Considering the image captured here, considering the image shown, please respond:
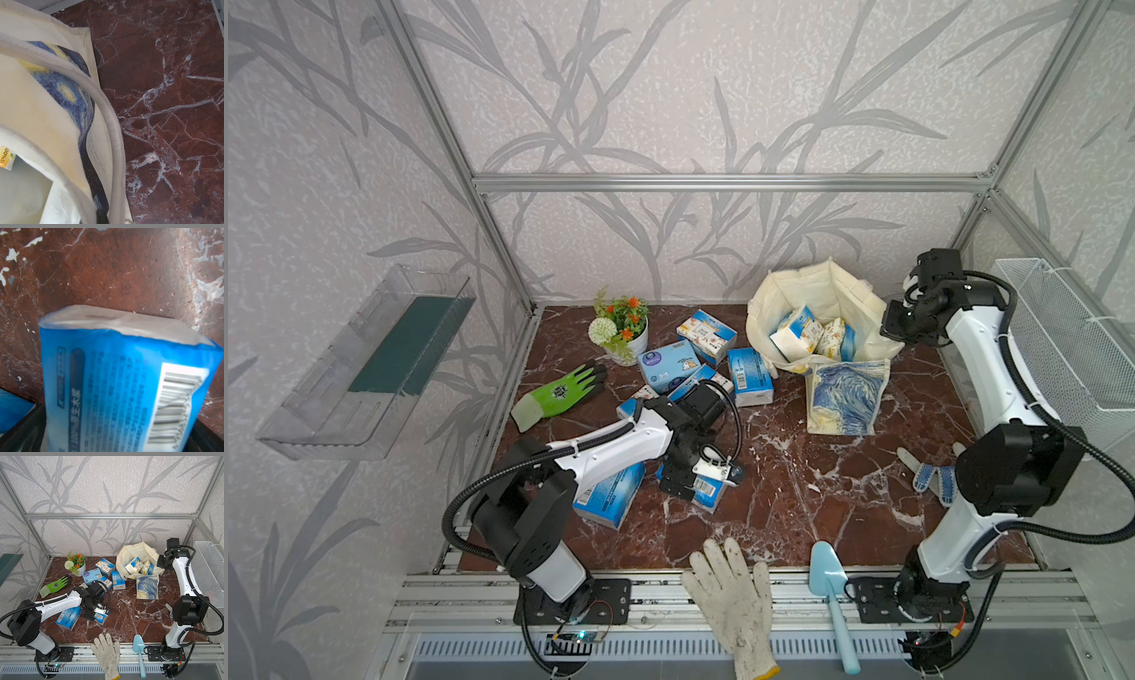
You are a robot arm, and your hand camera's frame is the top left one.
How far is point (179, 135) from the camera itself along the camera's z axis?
0.32 meters

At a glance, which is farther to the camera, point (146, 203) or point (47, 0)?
point (47, 0)

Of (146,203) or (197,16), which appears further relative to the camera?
(197,16)

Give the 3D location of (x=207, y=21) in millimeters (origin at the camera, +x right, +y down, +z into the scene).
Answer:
(177, -157, 341)

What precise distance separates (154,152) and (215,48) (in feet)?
0.70

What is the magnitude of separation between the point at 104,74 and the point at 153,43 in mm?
111

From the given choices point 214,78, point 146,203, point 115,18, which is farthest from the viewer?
point 115,18

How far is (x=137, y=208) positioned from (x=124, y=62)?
0.27 m

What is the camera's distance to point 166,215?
30.2 cm

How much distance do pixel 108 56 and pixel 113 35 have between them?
0.138 ft

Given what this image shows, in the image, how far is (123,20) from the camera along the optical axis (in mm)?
351

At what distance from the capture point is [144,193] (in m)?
0.31

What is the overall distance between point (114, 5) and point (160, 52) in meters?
0.13

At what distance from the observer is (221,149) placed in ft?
1.03

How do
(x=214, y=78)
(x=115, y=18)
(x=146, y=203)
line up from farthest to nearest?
(x=115, y=18), (x=214, y=78), (x=146, y=203)

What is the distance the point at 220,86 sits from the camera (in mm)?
325

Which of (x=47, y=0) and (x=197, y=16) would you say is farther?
(x=47, y=0)

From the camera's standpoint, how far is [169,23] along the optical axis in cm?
34.5

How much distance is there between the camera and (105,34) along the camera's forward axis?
1.148ft

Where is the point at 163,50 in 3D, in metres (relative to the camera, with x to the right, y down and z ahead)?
(0.098, -0.111, 0.339)

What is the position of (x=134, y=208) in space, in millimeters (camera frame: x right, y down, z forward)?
(41, 172, 306)

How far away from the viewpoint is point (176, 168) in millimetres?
312

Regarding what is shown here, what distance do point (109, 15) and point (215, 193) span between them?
1.243 ft
